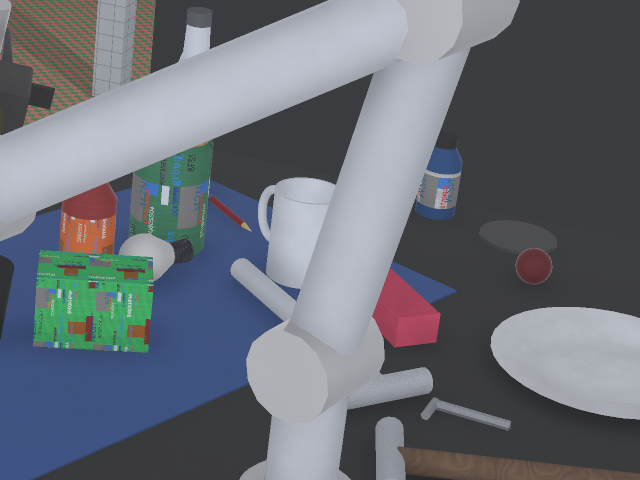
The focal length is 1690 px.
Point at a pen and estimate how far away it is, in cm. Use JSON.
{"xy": [228, 212], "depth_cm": 205.2}
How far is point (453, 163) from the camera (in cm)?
210.5
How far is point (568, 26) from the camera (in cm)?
212.6
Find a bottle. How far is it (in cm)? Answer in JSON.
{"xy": [440, 180], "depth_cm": 210.9}
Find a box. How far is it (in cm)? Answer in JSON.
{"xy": [93, 301], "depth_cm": 168.4}
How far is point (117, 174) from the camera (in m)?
1.239
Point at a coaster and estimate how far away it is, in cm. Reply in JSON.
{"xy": [517, 236], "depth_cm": 210.1}
